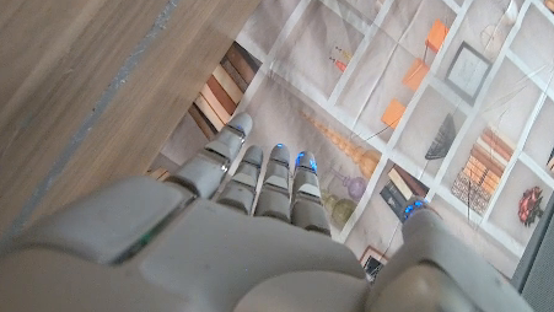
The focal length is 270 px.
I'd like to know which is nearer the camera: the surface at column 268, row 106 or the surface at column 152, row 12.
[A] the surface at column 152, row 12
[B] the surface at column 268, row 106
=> [A]
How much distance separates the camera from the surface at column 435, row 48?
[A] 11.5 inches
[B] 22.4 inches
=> [B]
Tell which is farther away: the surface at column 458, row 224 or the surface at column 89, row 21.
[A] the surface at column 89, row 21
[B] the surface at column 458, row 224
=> [B]
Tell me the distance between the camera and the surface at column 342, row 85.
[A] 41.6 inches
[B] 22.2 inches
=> [B]
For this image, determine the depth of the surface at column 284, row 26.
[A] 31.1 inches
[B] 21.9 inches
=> [B]
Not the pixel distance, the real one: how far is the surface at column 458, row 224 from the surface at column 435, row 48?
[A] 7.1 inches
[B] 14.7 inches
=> [B]
